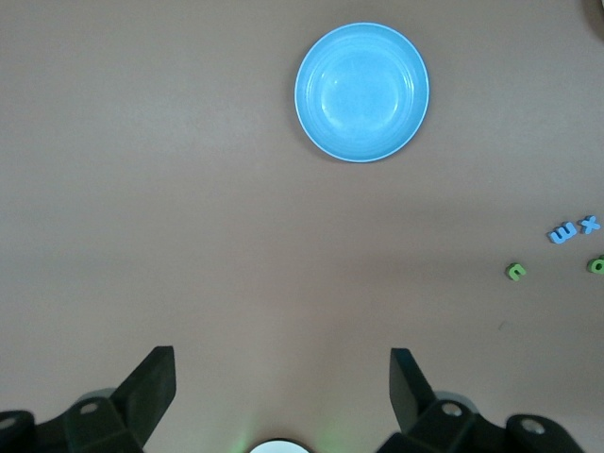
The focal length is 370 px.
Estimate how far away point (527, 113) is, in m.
0.56
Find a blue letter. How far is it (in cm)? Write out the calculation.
Position in the image: (564, 231)
Edge pixels: (551, 240), (574, 226)
Size in pixels = √((574 − 551)² + (240 − 226)²) = 27 px
True size ≈ 4.1 cm
Depth = focal length × true size ÷ size in pixels = 370 × 4.1 ÷ 27 = 56.2 cm
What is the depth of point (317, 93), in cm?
56.5
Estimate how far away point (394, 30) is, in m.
0.53
